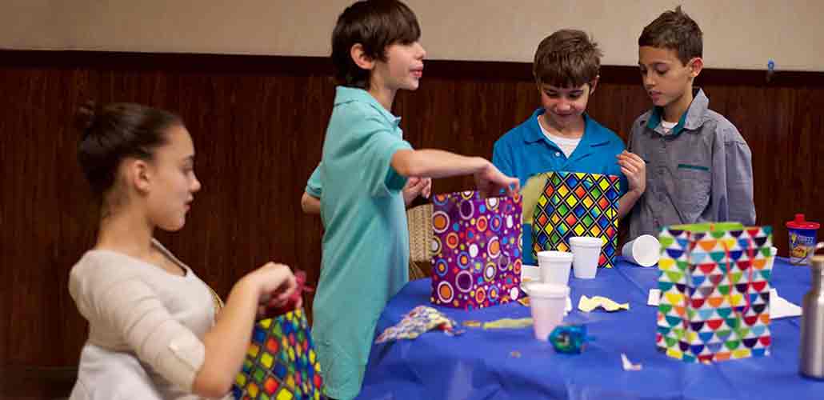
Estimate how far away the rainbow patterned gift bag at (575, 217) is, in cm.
230.9
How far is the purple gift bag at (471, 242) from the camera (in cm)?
188.4
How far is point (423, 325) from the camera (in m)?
1.71
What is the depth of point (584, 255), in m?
2.18
